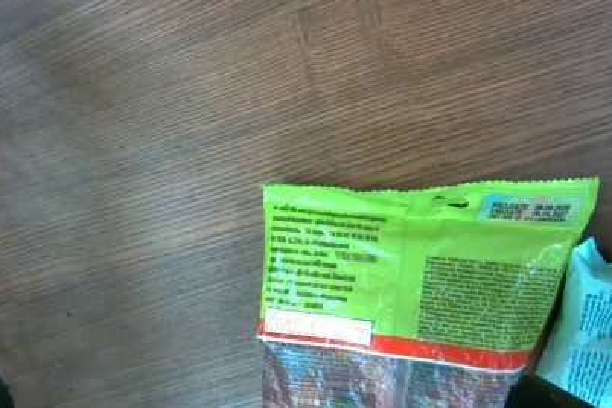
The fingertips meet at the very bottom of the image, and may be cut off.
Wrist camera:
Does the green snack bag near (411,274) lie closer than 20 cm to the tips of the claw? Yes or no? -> yes
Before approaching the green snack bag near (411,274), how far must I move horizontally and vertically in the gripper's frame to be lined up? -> right: 6.6 cm, then down: 4.3 cm
